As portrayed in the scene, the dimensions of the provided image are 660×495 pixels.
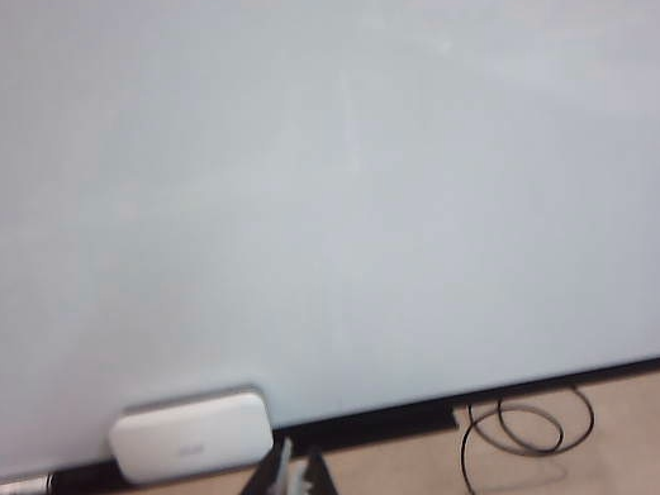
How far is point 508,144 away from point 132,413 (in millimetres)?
373

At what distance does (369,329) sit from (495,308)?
0.348 ft

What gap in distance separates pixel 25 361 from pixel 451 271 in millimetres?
354

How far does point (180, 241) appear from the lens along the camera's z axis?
1.457 ft

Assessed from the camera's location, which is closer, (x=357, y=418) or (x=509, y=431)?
(x=357, y=418)

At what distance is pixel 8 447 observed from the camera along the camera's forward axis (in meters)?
0.517

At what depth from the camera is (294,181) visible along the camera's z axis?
0.427 m

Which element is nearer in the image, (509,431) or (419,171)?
(419,171)

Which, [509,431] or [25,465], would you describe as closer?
[25,465]

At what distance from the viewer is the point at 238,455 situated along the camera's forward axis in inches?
19.18

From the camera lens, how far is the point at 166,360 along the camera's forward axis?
0.486 metres

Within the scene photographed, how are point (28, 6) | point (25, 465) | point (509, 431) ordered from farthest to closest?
point (509, 431)
point (25, 465)
point (28, 6)

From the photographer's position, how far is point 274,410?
0.509m

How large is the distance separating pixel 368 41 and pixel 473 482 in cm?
113.4

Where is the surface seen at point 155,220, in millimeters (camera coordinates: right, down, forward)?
(-131, -20, 437)

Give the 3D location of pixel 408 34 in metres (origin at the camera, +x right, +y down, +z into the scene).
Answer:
(0.053, -0.145, 0.386)

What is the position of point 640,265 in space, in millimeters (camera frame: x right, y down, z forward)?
(251, 14, 460)

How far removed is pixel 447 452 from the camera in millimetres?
1360

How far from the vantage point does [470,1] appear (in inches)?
14.90

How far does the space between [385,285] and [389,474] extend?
1.013m

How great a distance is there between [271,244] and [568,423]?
1.171 metres

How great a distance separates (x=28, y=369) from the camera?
487 mm

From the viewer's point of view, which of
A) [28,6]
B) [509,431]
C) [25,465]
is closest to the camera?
[28,6]
